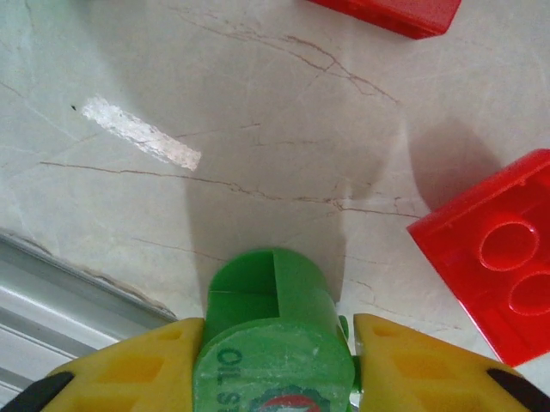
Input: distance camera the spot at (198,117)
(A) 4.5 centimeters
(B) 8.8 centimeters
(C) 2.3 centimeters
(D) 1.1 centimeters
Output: B
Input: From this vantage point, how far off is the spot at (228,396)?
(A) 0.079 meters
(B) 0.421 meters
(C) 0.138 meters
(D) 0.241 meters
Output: A
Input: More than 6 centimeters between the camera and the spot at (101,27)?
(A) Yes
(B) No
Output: A
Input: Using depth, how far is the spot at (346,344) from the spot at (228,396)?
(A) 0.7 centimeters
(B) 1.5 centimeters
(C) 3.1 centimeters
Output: C
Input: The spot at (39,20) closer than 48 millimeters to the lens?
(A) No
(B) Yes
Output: A
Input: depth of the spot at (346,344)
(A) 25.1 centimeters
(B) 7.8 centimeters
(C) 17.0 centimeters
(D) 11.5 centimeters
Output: B
